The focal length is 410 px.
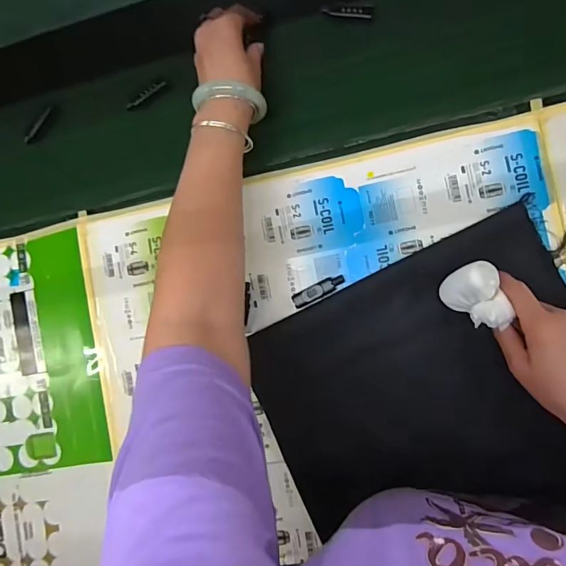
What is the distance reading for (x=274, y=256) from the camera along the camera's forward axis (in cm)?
43.3

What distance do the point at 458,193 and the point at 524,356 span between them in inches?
6.44

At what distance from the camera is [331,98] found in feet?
1.409

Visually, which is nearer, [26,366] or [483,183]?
[483,183]

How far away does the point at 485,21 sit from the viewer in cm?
42.4

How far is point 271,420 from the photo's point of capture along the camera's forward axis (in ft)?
1.362

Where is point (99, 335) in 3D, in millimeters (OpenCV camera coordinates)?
(-205, 59, 487)

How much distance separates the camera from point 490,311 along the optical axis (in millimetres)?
332

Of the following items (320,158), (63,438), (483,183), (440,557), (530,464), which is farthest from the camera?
(63,438)

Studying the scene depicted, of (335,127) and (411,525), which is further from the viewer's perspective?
(335,127)

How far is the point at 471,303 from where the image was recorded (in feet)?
1.110

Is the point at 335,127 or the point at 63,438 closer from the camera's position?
the point at 335,127

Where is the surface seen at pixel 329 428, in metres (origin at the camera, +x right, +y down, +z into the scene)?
(0.048, 0.138, 0.388)

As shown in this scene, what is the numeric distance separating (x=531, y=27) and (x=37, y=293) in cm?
63.2

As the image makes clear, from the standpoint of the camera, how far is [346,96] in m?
0.427

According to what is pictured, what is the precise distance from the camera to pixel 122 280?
0.478m

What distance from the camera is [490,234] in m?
0.367

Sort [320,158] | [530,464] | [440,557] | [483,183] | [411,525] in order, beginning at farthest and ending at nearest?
[320,158]
[483,183]
[530,464]
[411,525]
[440,557]

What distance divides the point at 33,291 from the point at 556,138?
0.588m

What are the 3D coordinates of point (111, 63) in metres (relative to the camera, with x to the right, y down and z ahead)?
(-0.202, -0.266, 0.505)

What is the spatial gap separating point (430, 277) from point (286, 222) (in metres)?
0.157

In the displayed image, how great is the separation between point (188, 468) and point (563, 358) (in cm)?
28.1

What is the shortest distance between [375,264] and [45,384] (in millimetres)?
404
